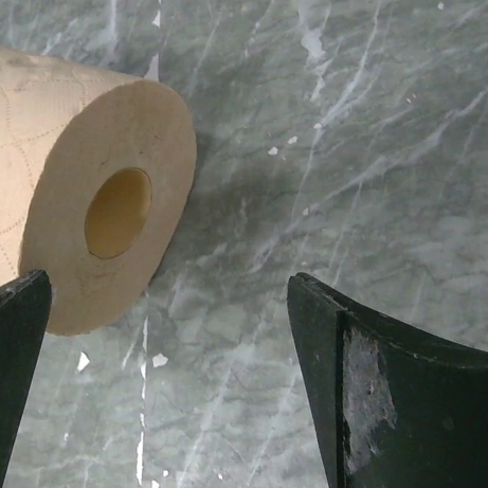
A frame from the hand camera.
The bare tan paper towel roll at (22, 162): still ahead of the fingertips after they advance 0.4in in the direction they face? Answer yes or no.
yes
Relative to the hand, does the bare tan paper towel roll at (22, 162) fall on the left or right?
I'm going with left.
